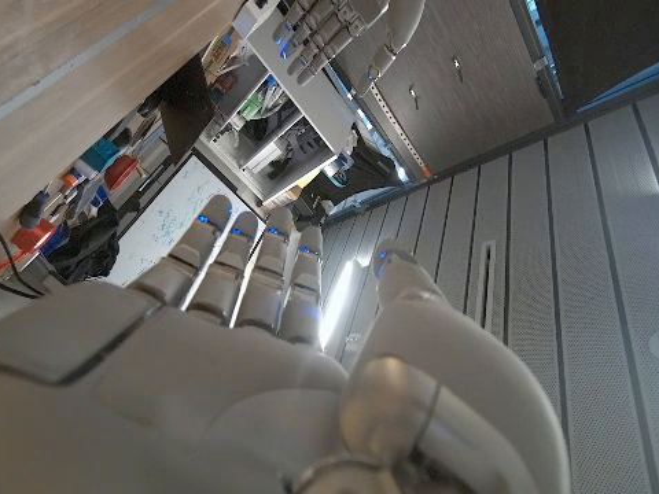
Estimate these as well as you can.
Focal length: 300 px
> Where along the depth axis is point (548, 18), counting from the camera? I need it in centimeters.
It's 171.0cm away.
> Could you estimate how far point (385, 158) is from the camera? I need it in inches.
I'd say 100.5in.
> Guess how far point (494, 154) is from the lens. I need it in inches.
I'd estimate 91.5in.
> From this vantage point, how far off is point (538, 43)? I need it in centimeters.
Point (538, 43) sits about 181.8cm away.
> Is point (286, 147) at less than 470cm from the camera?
yes
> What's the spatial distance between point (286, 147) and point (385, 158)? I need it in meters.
It's about 0.815m.
